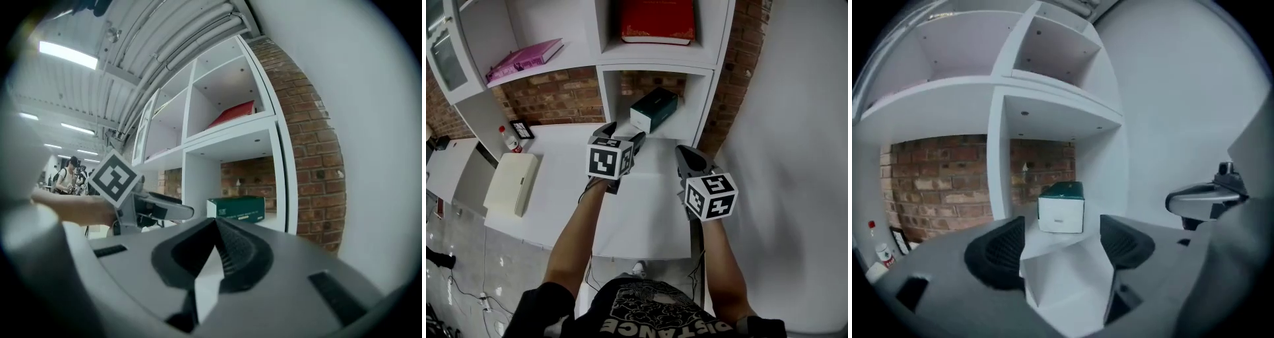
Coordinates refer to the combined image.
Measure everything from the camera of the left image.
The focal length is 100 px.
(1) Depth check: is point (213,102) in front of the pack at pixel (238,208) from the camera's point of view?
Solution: no
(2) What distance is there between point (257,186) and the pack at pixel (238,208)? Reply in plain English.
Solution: Looks like 26.9 centimeters.
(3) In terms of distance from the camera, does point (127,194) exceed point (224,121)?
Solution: no
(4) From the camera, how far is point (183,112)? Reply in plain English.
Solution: I'd say 57.3 centimeters.
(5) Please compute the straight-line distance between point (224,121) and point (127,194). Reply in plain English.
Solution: About 30.3 centimeters apart.
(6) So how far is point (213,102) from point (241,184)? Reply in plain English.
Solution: Straight line: 48.0 centimeters.
